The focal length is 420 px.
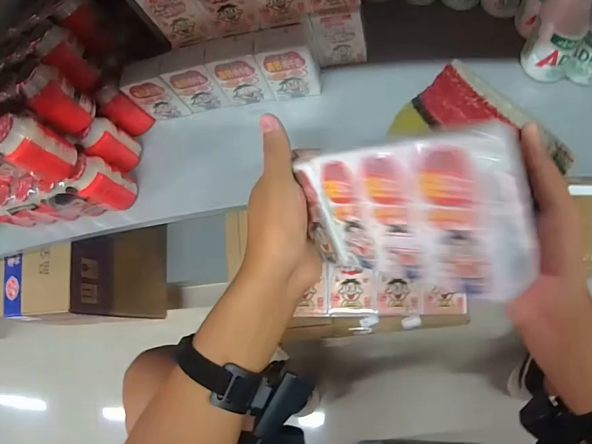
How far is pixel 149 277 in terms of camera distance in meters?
0.829

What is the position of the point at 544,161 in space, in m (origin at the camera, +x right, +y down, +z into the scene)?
(0.158, -0.045, 0.234)

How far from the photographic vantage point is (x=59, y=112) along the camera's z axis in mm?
356

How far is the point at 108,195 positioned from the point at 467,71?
37.0 centimetres

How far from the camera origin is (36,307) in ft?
1.967

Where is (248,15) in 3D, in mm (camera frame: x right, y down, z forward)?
(-49, -201, 368)

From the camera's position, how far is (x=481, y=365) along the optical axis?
2.549ft

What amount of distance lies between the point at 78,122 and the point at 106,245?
0.383m

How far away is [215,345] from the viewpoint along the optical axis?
297 millimetres

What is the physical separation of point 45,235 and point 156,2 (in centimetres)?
34.7

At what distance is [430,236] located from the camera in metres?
0.226

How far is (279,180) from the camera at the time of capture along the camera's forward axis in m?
0.314

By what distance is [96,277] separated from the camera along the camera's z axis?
0.655 m

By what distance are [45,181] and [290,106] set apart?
0.279 metres

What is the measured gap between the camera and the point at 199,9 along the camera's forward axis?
0.355 metres

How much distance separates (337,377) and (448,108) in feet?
2.401

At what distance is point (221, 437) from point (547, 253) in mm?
278

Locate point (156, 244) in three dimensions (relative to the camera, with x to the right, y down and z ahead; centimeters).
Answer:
(-30.9, 4.3, 88.8)
